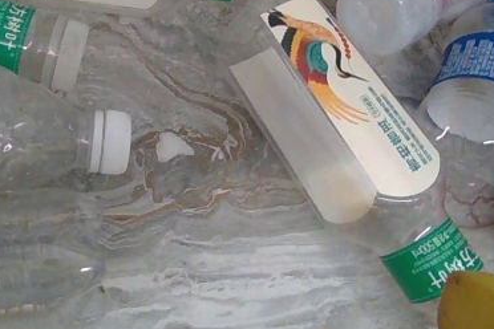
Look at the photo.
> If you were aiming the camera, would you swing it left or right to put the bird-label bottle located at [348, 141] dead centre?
Right
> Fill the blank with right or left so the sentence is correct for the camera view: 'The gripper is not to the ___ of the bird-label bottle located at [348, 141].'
Right
